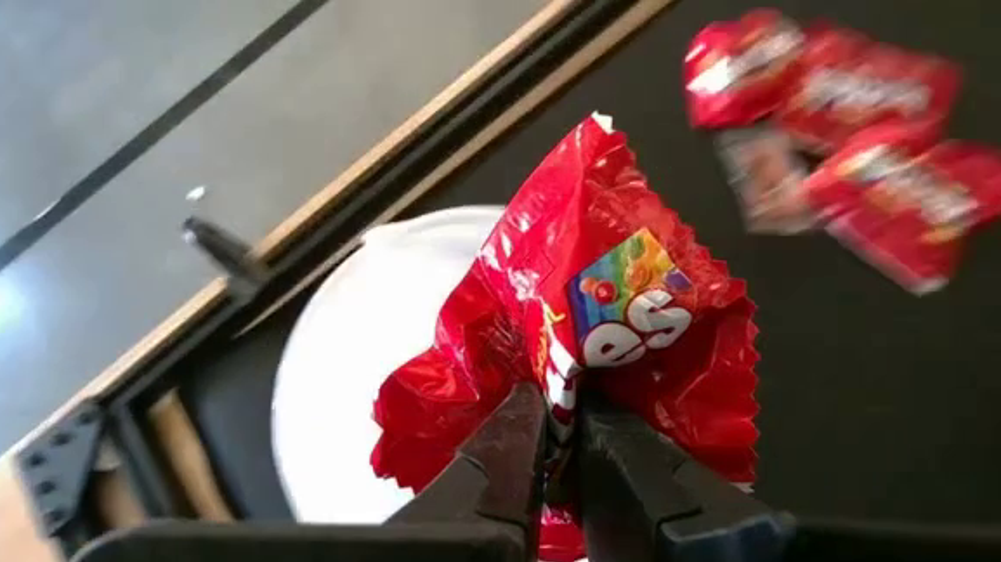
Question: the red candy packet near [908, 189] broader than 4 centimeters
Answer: yep

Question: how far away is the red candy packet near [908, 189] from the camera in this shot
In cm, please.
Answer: 29.0

